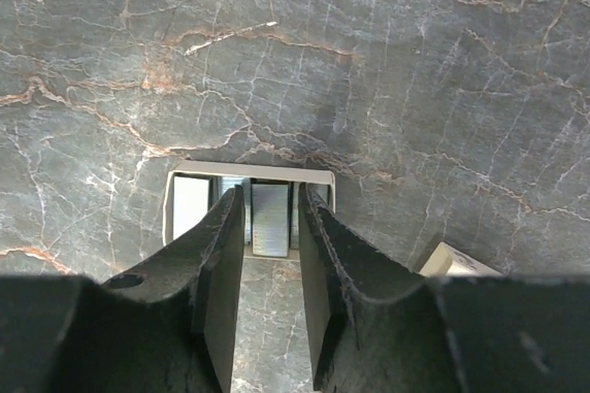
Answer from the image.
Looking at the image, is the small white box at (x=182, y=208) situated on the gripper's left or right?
left
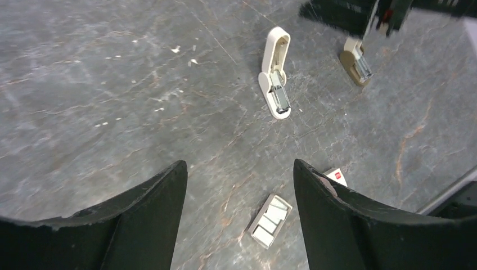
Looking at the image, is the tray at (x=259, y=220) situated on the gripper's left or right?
right
